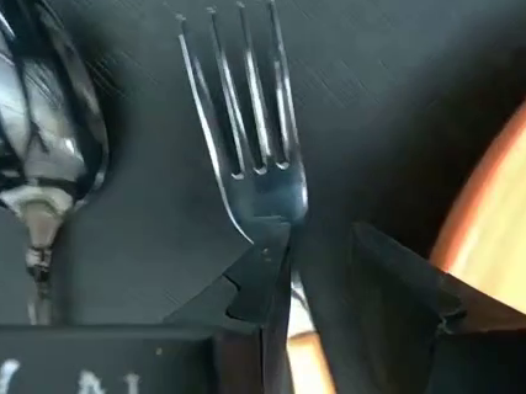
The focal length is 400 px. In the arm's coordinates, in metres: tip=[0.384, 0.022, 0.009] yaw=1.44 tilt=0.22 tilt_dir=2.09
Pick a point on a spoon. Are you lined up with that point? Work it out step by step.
Spoon: pixel (10, 111)
Spot straight below the gripper: (311, 231)
Error right in the picture ≈ -0.074 m
Error up in the picture ≈ 0.038 m
Picture right, in the arm's axes = (cos(yaw), sin(yaw)) = (cos(1.44), sin(1.44)) = (0.130, 0.991)
Picture up, in the arm's axes = (-sin(yaw), cos(yaw)) = (-0.991, 0.130)
Move = error right × picture right + error up × picture up = -0.074 × (0.130, 0.991) + 0.038 × (-0.991, 0.130) = (-0.047, -0.068) m
Goal = tip + move = (0.384, 0.022) + (-0.047, -0.068) = (0.337, -0.046) m
Length of the move = √((-0.047)² + (-0.068)²) = 0.083 m
Lined up (within 0.02 m)? 0.083 ≥ 0.02, so no
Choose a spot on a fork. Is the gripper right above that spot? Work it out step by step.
Fork: pixel (269, 197)
Spot straight below the gripper: (311, 231)
Error right in the picture ≈ -0.013 m
Error up in the picture ≈ 0.012 m
Picture right, in the arm's axes = (cos(yaw), sin(yaw)) = (cos(1.44), sin(1.44)) = (0.130, 0.991)
Picture up, in the arm's axes = (-sin(yaw), cos(yaw)) = (-0.991, 0.130)
Move = error right × picture right + error up × picture up = -0.013 × (0.130, 0.991) + 0.012 × (-0.991, 0.130) = (-0.014, -0.011) m
Goal = tip + move = (0.384, 0.022) + (-0.014, -0.011) = (0.370, 0.011) m
Length of the move = √((-0.014)² + (-0.011)²) = 0.018 m
Lined up (within 0.02 m)? 0.018 < 0.02, so yes
